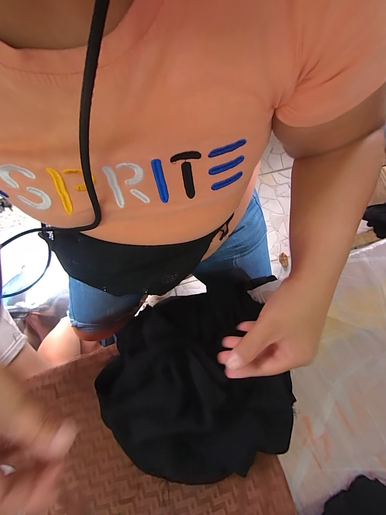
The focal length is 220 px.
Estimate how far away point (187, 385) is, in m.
0.235
